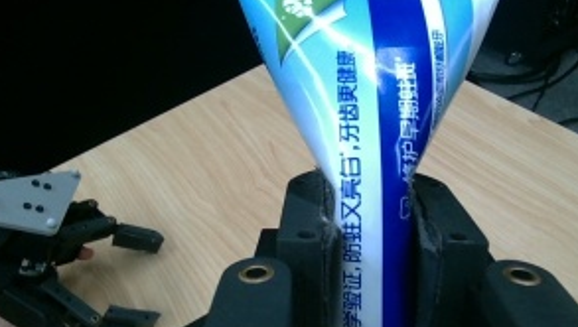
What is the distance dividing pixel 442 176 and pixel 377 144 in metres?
0.343

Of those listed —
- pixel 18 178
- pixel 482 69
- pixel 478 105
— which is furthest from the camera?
pixel 482 69

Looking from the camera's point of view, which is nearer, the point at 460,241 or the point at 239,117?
the point at 460,241

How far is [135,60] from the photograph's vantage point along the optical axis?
0.695 m

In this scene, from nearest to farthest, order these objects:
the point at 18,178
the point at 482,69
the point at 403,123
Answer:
1. the point at 403,123
2. the point at 18,178
3. the point at 482,69

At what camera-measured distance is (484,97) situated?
1.539ft

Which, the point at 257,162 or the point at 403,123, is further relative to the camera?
the point at 257,162

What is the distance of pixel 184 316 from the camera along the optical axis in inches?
13.69

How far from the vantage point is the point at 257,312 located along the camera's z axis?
0.061 meters

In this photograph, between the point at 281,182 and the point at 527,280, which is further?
the point at 281,182

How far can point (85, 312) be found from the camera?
307 millimetres

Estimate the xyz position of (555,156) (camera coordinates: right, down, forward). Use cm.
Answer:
(25.5, -0.7, 38.9)

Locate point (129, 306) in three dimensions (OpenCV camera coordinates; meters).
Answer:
(-0.133, 0.120, 0.364)

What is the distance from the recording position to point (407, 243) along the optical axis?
82 millimetres

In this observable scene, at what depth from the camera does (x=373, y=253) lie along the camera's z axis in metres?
0.081

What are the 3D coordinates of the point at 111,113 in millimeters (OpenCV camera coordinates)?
(-278, -78, 713)

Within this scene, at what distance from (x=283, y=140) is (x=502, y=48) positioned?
1.374 meters

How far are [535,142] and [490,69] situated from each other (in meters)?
1.276

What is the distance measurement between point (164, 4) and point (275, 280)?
687mm

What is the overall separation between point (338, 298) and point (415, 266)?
0.65 inches

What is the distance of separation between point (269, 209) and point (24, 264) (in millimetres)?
195

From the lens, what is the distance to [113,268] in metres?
0.397

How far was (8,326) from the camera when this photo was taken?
0.314 meters
